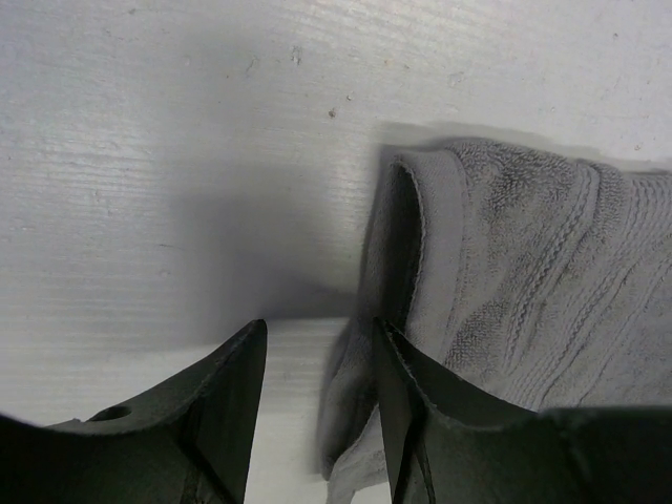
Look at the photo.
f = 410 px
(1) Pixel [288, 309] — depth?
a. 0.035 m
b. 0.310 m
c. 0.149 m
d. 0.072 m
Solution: c
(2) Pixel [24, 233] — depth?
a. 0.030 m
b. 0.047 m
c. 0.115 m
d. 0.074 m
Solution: c
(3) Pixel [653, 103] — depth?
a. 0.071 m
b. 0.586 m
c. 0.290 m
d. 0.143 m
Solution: d
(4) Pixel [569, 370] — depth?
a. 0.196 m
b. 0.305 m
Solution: a
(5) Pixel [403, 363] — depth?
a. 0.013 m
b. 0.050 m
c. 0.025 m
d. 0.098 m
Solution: d
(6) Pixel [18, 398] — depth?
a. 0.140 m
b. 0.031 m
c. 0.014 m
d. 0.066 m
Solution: a
